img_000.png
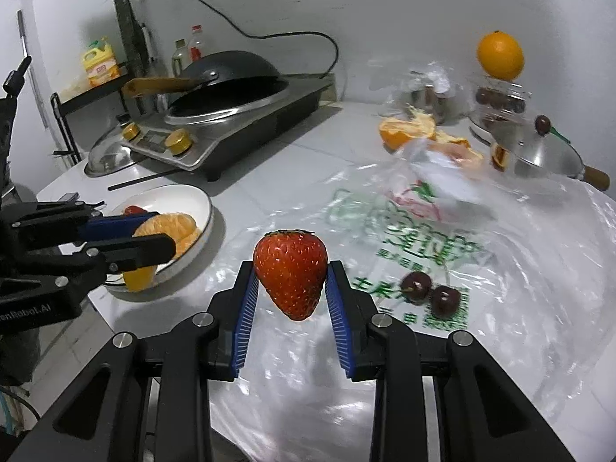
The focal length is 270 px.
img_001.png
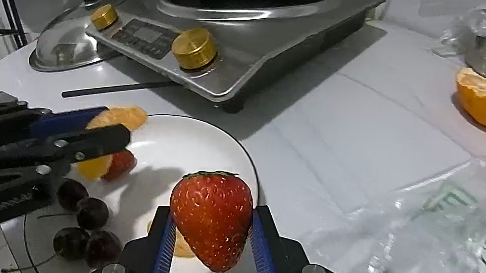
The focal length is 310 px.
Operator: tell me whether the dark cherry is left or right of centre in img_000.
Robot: right
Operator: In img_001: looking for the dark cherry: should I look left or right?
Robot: left
